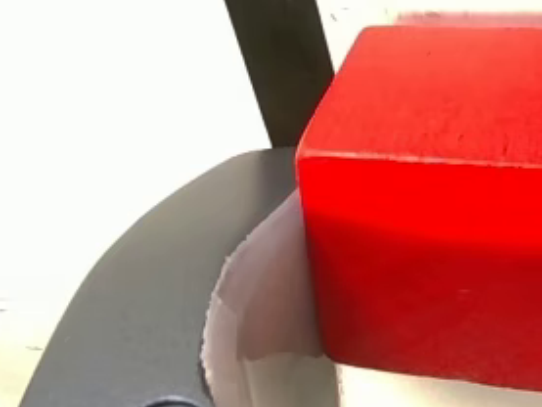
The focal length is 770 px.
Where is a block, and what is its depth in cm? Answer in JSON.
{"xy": [468, 186], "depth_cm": 9.5}
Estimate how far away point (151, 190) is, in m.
0.183
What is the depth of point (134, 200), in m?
0.187
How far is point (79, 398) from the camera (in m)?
0.077
